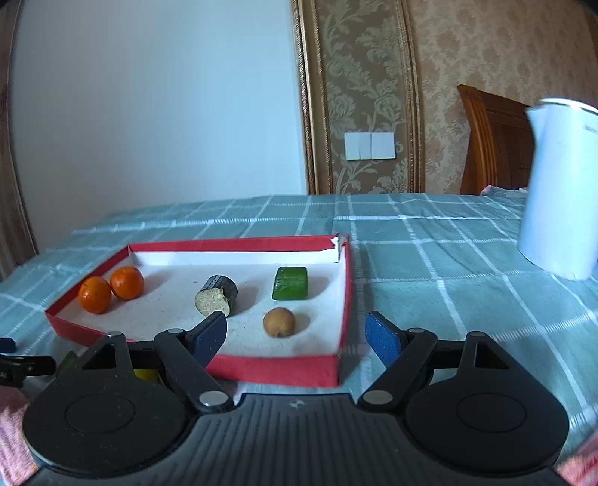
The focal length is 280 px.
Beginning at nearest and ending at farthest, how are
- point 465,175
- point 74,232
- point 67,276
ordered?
1. point 67,276
2. point 74,232
3. point 465,175

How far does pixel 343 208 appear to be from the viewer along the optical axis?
1.778 ft

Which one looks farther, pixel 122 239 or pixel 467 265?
pixel 122 239

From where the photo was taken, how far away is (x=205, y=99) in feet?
2.57

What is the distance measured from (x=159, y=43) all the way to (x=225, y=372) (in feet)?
3.35

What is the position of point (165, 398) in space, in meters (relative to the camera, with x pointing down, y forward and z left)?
(0.034, 0.053, 0.030)

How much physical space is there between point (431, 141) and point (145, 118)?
3.332 ft

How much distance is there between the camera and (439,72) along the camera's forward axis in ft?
2.60

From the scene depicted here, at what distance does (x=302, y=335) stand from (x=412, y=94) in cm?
89.7

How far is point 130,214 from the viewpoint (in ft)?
2.21

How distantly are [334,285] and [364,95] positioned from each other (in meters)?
0.73

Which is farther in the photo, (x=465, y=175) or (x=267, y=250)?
(x=465, y=175)

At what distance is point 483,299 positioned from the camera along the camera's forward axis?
238 mm

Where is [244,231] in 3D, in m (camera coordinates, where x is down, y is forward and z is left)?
(-0.031, 0.467, 0.087)

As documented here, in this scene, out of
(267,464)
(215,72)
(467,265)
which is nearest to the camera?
(267,464)

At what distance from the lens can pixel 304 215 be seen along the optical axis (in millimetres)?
517

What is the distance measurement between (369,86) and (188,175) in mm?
662

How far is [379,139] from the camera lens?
82.3 cm

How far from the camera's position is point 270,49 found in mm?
743

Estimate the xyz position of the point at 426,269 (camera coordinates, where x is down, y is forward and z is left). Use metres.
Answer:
(0.023, 0.305, -0.154)

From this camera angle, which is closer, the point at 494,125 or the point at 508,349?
the point at 508,349

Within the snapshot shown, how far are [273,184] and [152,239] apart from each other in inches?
20.84

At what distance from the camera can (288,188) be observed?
93.5 centimetres
